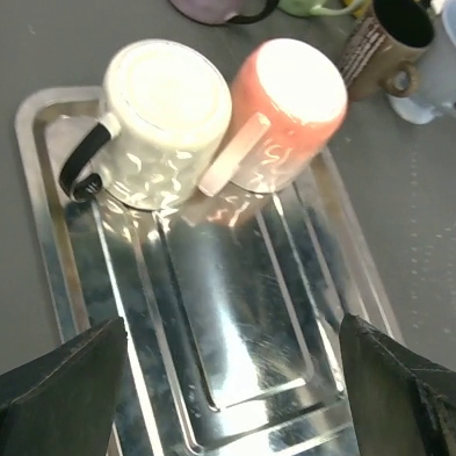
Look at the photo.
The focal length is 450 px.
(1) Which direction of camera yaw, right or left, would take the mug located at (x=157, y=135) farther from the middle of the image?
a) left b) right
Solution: b)
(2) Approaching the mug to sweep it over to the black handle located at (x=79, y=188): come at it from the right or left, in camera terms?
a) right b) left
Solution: a)
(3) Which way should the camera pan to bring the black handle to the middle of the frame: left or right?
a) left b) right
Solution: a)
